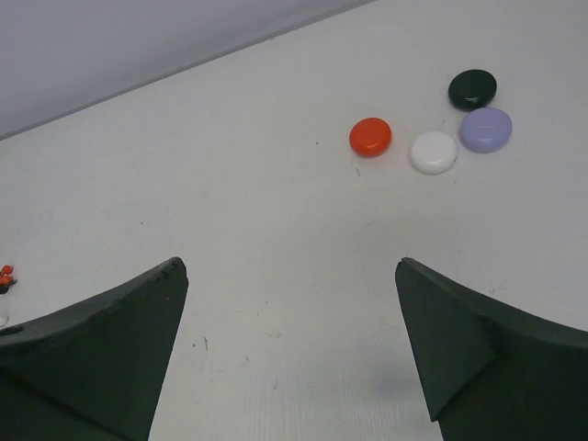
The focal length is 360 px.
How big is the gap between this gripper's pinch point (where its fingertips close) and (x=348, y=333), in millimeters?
230

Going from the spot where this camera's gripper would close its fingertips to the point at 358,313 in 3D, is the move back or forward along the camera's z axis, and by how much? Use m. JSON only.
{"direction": "forward", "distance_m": 0.208}

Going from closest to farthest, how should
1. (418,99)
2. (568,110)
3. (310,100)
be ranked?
(568,110)
(418,99)
(310,100)

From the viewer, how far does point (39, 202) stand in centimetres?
64.0

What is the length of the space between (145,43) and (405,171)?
0.506m

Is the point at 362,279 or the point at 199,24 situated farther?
the point at 199,24

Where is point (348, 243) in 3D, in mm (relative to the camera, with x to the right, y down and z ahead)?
(58, 22, 391)

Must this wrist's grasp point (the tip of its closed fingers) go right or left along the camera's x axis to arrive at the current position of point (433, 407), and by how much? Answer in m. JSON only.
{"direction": "right", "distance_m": 0.045}

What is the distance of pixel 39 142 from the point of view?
72.3cm

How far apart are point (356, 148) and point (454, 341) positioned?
344 mm

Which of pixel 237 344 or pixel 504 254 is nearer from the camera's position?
pixel 504 254

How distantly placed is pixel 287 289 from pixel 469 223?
200 mm

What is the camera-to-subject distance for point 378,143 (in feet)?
1.333

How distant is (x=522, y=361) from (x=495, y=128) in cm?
35.4

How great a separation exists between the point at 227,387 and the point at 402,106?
381mm

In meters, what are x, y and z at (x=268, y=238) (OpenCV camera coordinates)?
(-0.032, 0.019, 0.430)

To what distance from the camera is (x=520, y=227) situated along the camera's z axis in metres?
0.333

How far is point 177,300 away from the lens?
139 mm

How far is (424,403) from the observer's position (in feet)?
1.008

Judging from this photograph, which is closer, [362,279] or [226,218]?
[362,279]

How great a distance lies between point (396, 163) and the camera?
408mm

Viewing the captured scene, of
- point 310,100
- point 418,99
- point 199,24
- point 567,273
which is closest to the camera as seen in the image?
point 567,273

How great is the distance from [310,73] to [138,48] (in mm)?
330

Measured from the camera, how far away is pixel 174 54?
0.634 m

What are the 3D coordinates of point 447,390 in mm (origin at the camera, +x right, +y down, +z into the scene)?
(44, 48, 102)

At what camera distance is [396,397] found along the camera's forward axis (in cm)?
31.7

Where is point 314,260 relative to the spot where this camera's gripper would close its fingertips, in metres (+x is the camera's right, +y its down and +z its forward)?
(0.023, 0.024, 0.248)
